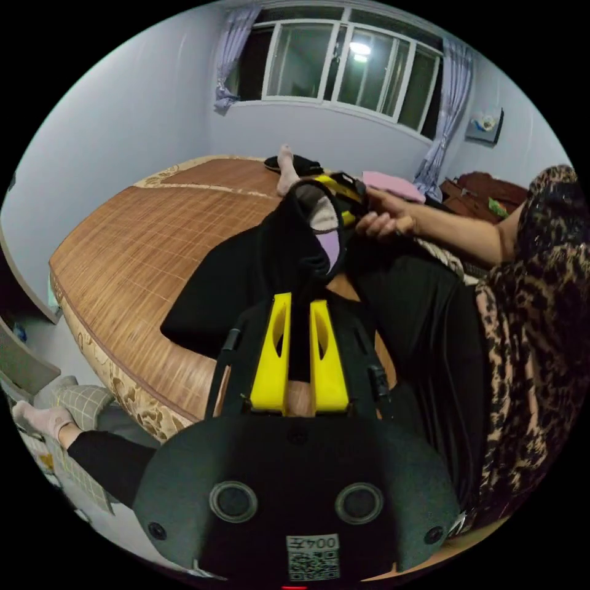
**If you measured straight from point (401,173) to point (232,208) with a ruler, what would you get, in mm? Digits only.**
2409

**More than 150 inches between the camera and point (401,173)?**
no

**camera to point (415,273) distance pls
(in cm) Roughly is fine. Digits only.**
39

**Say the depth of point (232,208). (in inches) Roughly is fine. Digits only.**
28

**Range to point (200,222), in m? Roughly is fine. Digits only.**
0.62

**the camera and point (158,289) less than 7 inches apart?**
no

